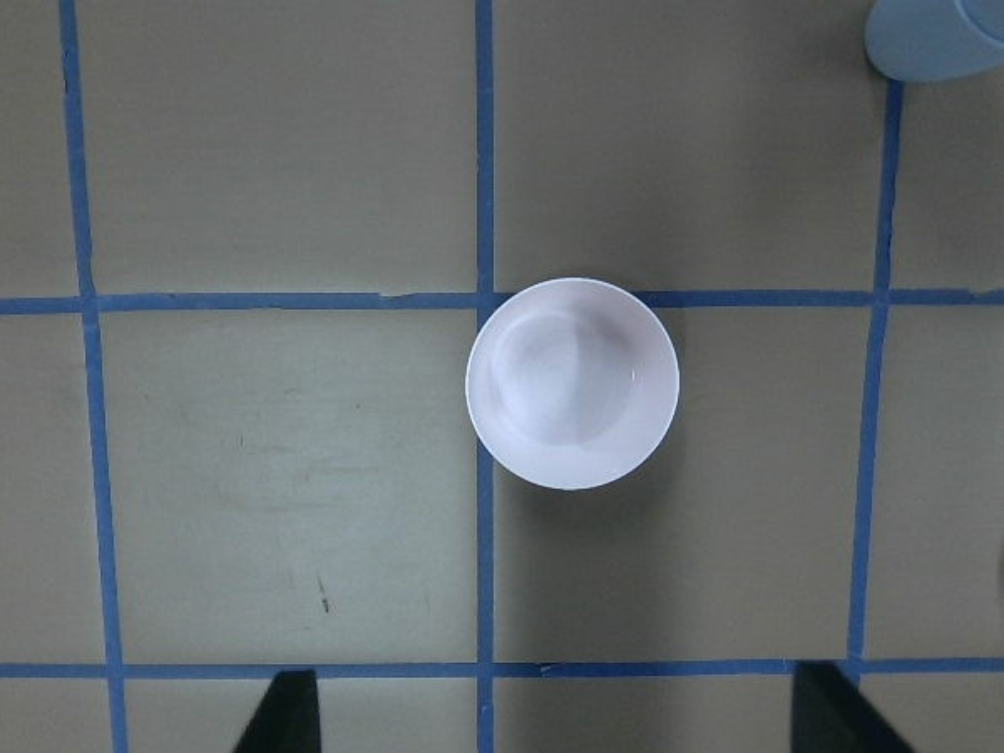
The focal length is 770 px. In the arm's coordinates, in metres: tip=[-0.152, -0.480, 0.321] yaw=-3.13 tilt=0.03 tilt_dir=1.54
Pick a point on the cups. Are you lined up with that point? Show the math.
Cups: pixel (947, 37)
Going straight down, the gripper lands at: (511, 428)
Error right in the picture ≈ 0.217 m
Error up in the picture ≈ 0.207 m
Picture right, in the arm's axes = (cos(yaw), sin(yaw)) = (cos(-3.13), sin(-3.13)) = (-1.000, -0.012)
Picture up, in the arm's axes = (-sin(yaw), cos(yaw)) = (0.012, -1.000)
Move = error right × picture right + error up × picture up = 0.217 × (-1.000, -0.012) + 0.207 × (0.012, -1.000) = (-0.215, -0.210) m
New position = tip + move = (-0.152, -0.480) + (-0.215, -0.210) = (-0.367, -0.690) m
Length of the move = √((-0.215)² + (-0.210)²) = 0.301 m
Lined up (within 0.02 m)? 0.301 ≥ 0.02, so no
